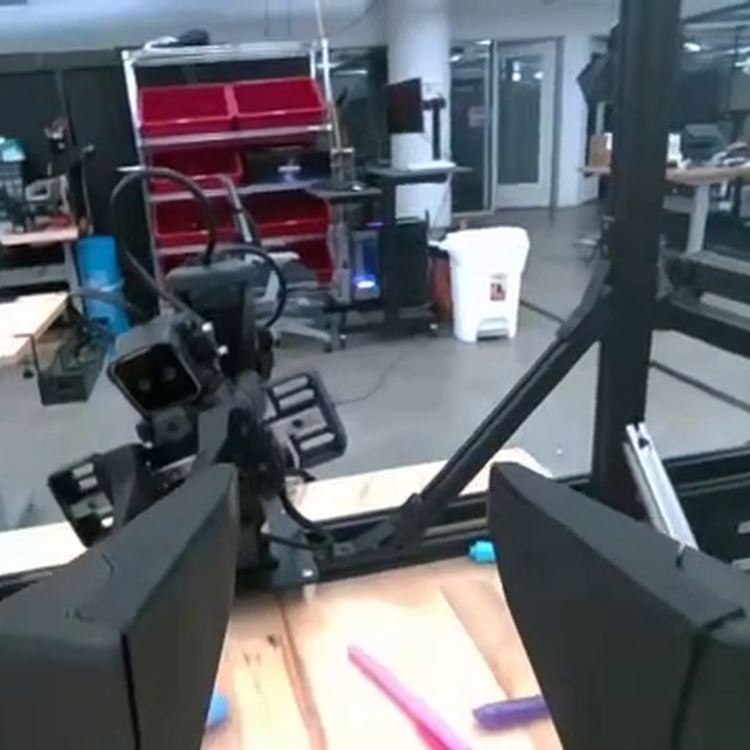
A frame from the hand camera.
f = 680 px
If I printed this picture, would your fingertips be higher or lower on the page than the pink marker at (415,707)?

higher

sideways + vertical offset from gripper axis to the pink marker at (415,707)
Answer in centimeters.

right 6.3 cm, down 31.5 cm

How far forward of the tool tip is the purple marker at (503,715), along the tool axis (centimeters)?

25.3 cm

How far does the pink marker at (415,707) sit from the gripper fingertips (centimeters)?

41.5 cm

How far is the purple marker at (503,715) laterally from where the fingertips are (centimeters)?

right 12.1 cm

